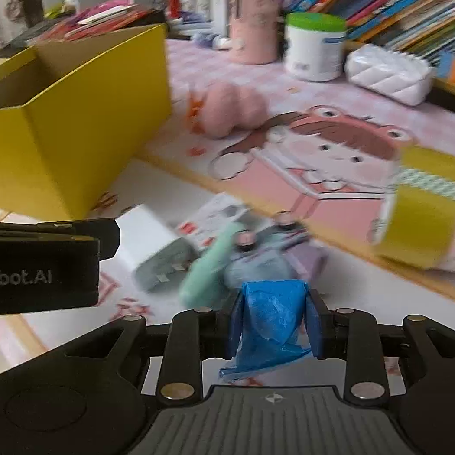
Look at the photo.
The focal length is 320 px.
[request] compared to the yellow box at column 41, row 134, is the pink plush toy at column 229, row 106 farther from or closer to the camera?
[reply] farther
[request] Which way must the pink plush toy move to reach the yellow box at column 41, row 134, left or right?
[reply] left
